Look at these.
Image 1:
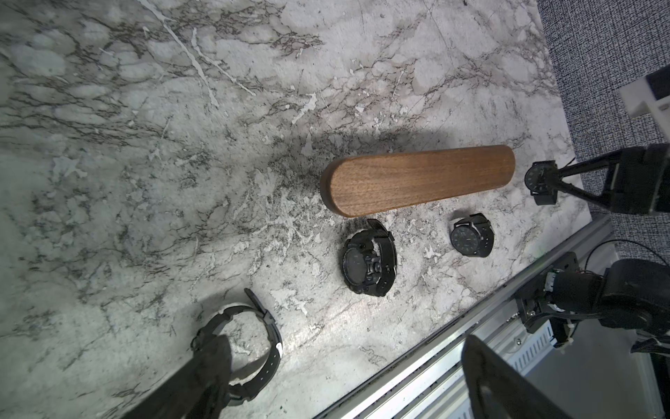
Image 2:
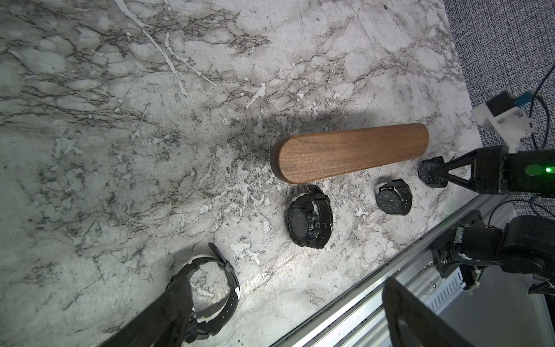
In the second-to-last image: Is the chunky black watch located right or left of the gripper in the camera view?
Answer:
right
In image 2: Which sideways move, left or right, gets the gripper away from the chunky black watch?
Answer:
left
